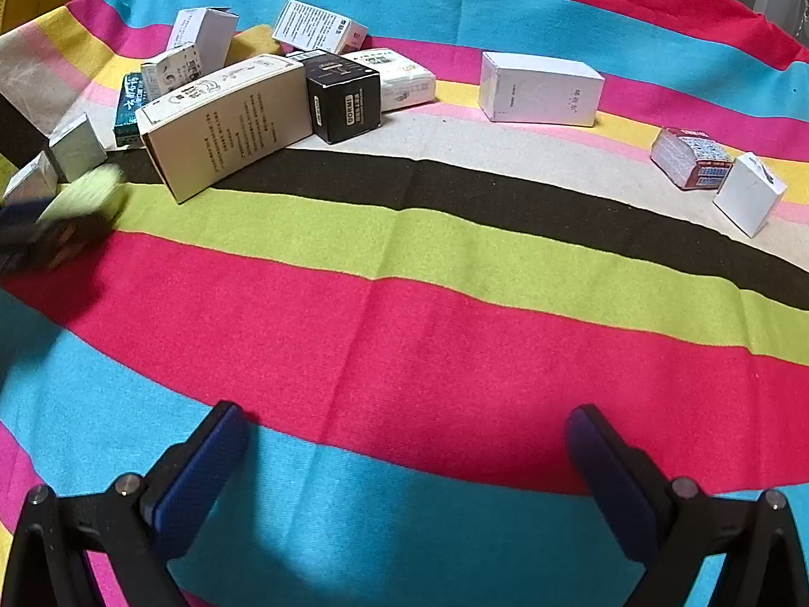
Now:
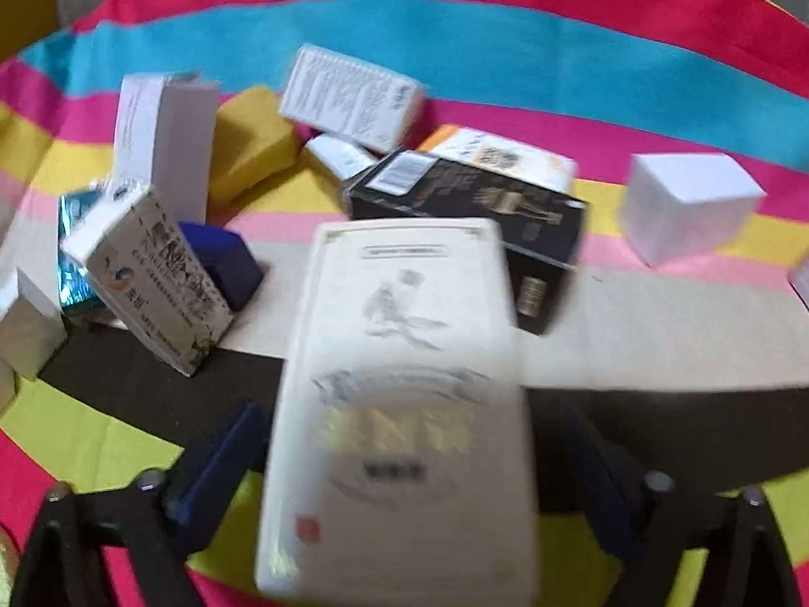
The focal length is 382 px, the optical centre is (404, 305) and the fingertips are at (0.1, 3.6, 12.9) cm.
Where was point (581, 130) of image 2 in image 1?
[472, 55]
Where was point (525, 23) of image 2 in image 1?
out of view
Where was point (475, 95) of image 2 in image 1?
[400, 34]
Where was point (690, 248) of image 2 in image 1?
[533, 115]
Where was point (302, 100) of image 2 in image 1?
[286, 29]
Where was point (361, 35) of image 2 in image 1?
out of view
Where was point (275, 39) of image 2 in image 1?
out of view
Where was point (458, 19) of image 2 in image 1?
out of view
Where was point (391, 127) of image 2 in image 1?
[333, 45]
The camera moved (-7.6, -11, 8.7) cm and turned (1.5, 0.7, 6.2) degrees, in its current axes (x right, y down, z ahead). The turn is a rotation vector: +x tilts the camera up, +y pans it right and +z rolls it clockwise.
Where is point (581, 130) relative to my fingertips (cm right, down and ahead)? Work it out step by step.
Match in image 1: (472, 55)
Lens distortion: too large to triangulate
Depth ≈ 21.6 cm
Right of the camera ≈ 11.9 cm
Down from the camera ≈ -11.7 cm
From the fingertips = (right, down, depth) - fingertips = (11.9, -11.7, 21.6) - (0.1, 3.6, 12.9) = (11.8, -15.3, 8.7) cm
If I closed now, would that point be between the fingertips? no
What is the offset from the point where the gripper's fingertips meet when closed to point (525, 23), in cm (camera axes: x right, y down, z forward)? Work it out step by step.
Match in image 1: out of view, so can't triangulate
Depth ≈ 17.9 cm
Right of the camera ≈ 7.4 cm
Down from the camera ≈ -17.4 cm
From the fingertips = (right, down, depth) - fingertips = (7.4, -17.4, 17.9) - (0.1, 3.6, 12.9) = (7.3, -21.0, 5.0) cm
If I closed now, would that point be between the fingertips? no
